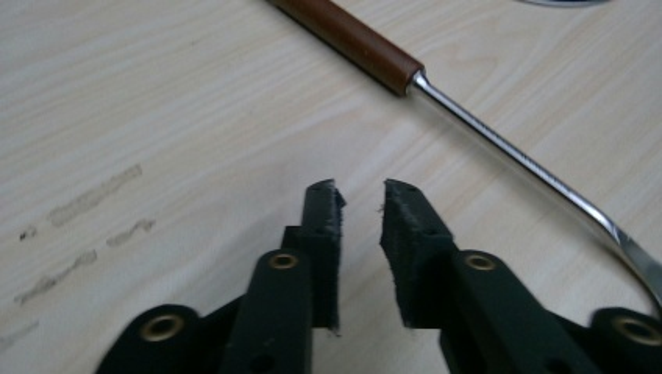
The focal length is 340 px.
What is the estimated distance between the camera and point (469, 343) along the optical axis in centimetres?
6.4

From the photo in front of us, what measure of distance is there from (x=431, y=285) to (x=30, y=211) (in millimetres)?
157

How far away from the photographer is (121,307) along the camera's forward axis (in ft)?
0.40

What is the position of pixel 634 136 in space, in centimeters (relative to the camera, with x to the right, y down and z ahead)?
(15.0, -2.5, 16.7)

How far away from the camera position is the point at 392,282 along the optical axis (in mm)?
130

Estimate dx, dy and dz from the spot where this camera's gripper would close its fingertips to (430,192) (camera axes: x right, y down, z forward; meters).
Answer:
(0.034, -0.005, 0.035)

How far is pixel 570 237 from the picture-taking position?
0.14 m

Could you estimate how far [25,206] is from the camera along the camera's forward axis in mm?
137

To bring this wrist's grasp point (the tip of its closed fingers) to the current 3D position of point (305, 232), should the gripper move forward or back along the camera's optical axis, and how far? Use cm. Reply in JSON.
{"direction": "back", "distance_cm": 3.7}

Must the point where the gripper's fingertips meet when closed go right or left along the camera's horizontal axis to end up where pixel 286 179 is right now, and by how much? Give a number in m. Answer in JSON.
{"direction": "left", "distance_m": 0.029}

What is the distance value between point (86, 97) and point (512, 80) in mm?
218

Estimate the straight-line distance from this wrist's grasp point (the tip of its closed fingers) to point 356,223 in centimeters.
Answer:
2.8

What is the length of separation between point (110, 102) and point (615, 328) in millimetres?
198

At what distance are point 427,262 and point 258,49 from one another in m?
0.15

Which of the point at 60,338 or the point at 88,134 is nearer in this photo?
the point at 60,338

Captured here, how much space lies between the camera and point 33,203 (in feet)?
0.45

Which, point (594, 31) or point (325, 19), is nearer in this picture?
point (325, 19)

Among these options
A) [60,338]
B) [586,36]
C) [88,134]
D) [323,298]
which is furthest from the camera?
[586,36]

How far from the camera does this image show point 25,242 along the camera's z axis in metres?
0.13

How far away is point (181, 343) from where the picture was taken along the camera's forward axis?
2.12 inches

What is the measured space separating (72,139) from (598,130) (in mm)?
251

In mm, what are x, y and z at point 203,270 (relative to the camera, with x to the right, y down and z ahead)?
(-49, 32, 129)

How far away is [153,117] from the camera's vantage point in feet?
0.52

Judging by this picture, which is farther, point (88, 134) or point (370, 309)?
point (88, 134)

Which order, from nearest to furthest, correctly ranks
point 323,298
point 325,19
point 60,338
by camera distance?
point 323,298 < point 60,338 < point 325,19

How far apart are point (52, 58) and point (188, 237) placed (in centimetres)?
12.9

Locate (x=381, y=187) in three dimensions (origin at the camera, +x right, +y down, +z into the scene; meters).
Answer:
(0.022, 0.000, 0.148)
